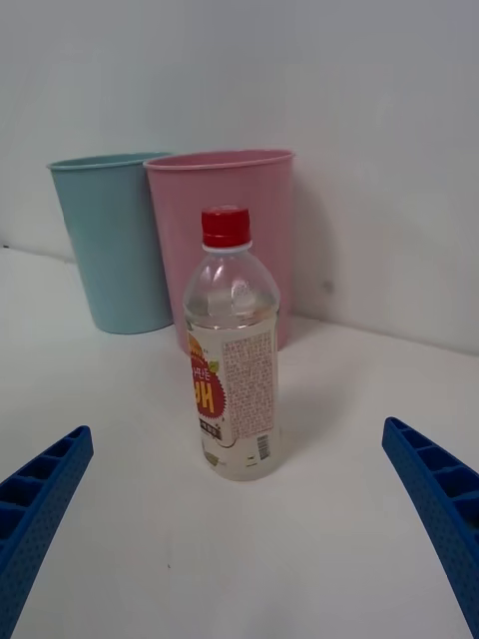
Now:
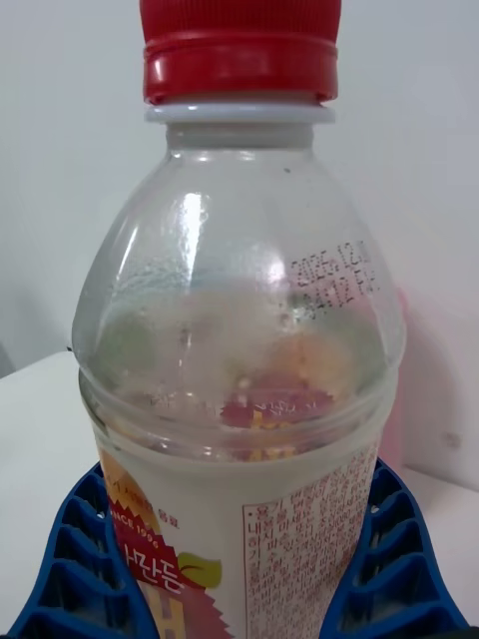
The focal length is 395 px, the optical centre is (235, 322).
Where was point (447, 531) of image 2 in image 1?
[315, 343]
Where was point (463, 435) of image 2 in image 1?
[335, 280]
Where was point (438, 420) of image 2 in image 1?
[319, 270]
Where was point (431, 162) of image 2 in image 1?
[323, 52]
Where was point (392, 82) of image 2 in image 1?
out of view
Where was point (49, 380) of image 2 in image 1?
out of view
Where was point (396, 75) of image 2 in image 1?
out of view
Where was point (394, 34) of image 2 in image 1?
out of view
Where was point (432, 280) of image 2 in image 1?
[319, 151]
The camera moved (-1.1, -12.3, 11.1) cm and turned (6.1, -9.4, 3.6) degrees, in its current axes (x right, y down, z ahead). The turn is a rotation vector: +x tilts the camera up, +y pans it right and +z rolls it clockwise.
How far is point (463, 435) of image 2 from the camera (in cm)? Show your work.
Match in image 1: (335, 280)
Lens distortion: small
Corrected for the turn = (335, 280) rotated by (-6.1, 9.4, -3.6) degrees = (405, 312)
Shift in y = 312 - 435 = -123 px
Pixels from centre = 312 - 322 = -10 px
Depth = (focal length * move down - pixels from centre * move ahead) / shift = (395 * (-12.3) - (-10) * 11.1) / (-123) = (-4858.5 - (-111)) / (-123) = -4747.5 / (-123) = 38.6 cm
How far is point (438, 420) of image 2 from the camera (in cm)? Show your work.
Match in image 1: (319, 270)
Lens distortion: small
Corrected for the turn = (319, 270) rotated by (-6.1, 9.4, -3.6) degrees = (386, 303)
Shift in y = 303 - 420 = -117 px
Pixels from centre = 303 - 322 = -19 px
Depth = (focal length * move down - pixels from centre * move ahead) / shift = (395 * (-12.3) - (-19) * 11.1) / (-117) = (-4858.5 - (-210.9)) / (-117) = -4647.6 / (-117) = 39.7 cm
